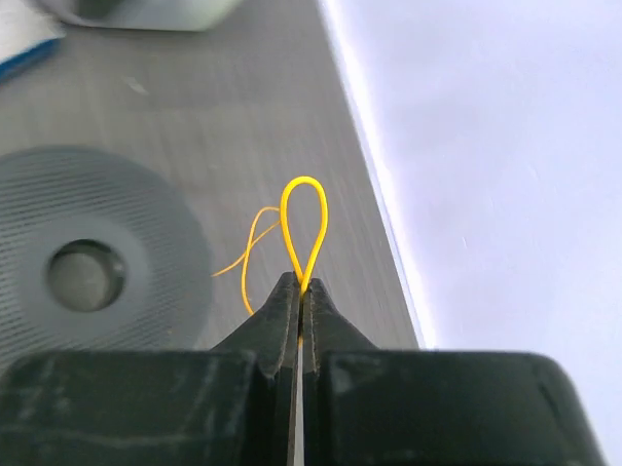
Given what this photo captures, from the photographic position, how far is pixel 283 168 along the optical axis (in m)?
0.52

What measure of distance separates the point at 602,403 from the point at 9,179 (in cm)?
65.1

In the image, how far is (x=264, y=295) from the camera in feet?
1.52

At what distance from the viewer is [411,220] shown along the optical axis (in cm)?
63.6

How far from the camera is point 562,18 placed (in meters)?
0.45

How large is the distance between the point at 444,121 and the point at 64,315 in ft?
1.68

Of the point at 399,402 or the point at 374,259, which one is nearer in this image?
the point at 399,402

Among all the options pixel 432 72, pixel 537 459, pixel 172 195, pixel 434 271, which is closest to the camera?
pixel 537 459

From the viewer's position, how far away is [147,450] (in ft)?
0.10

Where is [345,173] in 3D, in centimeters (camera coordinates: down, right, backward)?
(-8.7, 5.1, -59.7)

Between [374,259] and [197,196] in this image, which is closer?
[197,196]

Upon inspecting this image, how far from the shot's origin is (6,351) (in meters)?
0.25

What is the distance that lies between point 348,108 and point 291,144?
0.15m

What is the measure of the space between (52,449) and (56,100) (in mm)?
418

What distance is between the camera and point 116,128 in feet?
1.29

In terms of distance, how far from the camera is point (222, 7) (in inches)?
16.60

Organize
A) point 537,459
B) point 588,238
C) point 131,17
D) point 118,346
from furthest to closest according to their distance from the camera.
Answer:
point 588,238 > point 131,17 > point 118,346 > point 537,459

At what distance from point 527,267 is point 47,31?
1.904 ft

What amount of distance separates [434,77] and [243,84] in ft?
0.88

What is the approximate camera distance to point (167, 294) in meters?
0.33

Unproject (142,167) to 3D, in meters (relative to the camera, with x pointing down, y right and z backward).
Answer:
(-0.054, -0.141, -0.335)

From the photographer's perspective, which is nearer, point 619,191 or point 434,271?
point 619,191

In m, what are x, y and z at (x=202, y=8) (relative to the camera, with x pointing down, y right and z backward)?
(-0.230, -0.112, -0.410)
